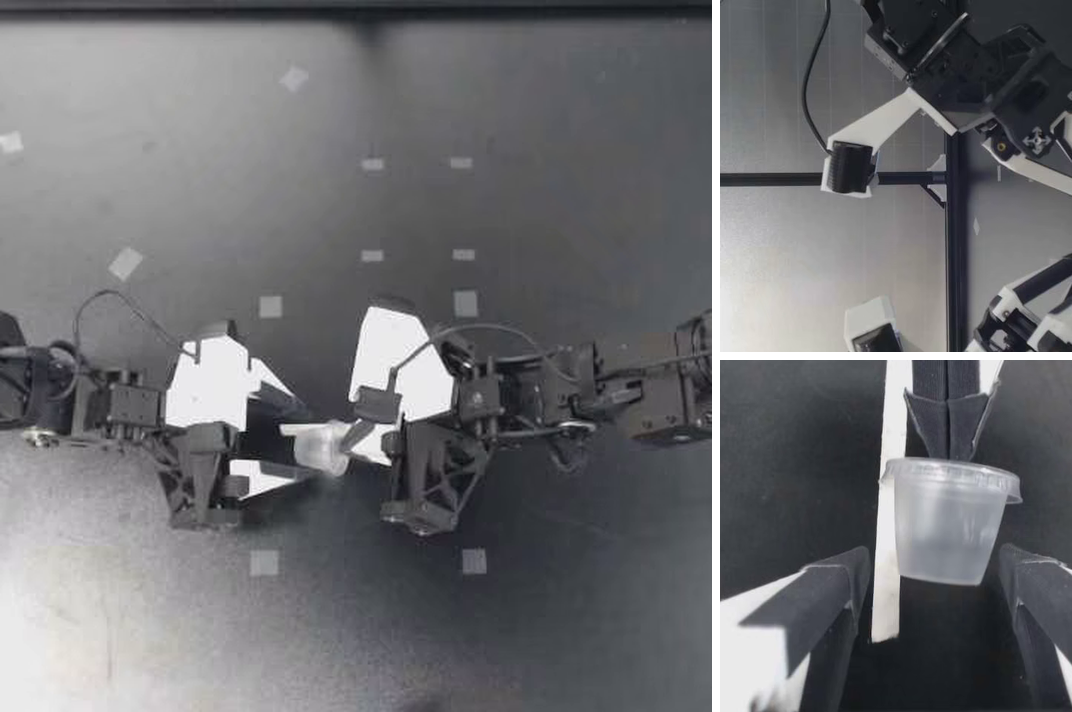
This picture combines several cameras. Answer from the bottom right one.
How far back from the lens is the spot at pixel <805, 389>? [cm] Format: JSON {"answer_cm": 19.6}
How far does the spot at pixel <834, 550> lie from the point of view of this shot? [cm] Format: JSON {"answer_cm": 17.5}
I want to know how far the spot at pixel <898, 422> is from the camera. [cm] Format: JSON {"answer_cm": 19.0}
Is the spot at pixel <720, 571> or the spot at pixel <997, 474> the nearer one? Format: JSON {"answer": "spot at pixel <997, 474>"}
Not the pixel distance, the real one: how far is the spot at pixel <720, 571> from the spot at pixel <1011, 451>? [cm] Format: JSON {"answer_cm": 11.2}
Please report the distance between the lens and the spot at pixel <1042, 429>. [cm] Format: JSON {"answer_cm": 18.8}
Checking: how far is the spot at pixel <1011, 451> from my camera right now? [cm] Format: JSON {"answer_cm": 18.5}
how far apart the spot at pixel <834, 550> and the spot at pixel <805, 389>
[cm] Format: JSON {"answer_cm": 6.6}
